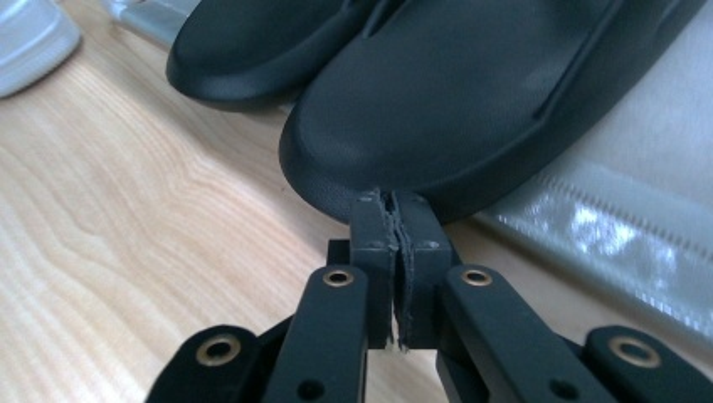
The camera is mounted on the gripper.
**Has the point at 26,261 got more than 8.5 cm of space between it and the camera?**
yes

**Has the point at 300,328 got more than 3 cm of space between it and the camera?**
yes

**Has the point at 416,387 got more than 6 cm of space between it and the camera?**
yes

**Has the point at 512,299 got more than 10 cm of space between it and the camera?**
no

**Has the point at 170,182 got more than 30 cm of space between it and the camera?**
no

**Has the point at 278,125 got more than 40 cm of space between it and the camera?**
no

